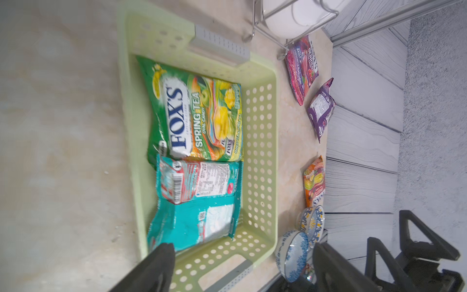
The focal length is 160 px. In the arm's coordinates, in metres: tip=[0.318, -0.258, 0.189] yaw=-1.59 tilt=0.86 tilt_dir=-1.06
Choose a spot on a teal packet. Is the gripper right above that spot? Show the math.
Teal packet: at (187, 223)
Where the gripper would land: (147, 188)
Gap right in the image ≈ 0.040 m
Gap up in the image ≈ -0.049 m
Image right, in the arm's axes = (cos(yaw), sin(yaw)) = (cos(-1.59), sin(-1.59)) = (-0.019, -1.000)
Image up, in the arm's axes = (-sin(yaw), cos(yaw)) = (1.000, -0.019)
Move = gap right · image right + gap up · image up = 0.040 · (-0.019, -1.000) + (-0.049) · (1.000, -0.019) = (-0.050, -0.039) m
New position = tip + move = (0.318, -0.258) + (-0.050, -0.039) = (0.268, -0.297) m
Distance to move = √((-0.050)² + (-0.039)²) = 0.063 m
Lined up (within 0.02 m)? 0.063 ≥ 0.02, so no
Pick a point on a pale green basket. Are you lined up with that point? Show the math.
Pale green basket: at (156, 34)
Where the gripper would land: (147, 188)
Gap right in the image ≈ -0.008 m, after correcting for the viewing angle (in raw pixels, the point is right of the landing spot)
Gap up in the image ≈ 0.149 m
Image right, in the arm's axes = (cos(yaw), sin(yaw)) = (cos(-1.59), sin(-1.59)) = (-0.019, -1.000)
Image up, in the arm's axes = (-sin(yaw), cos(yaw)) = (1.000, -0.019)
Move = gap right · image right + gap up · image up = -0.008 · (-0.019, -1.000) + 0.149 · (1.000, -0.019) = (0.149, 0.005) m
New position = tip + move = (0.318, -0.258) + (0.149, 0.005) = (0.467, -0.253) m
Distance to move = √(0.149² + 0.005²) = 0.149 m
Lined up (within 0.02 m)? 0.149 ≥ 0.02, so no
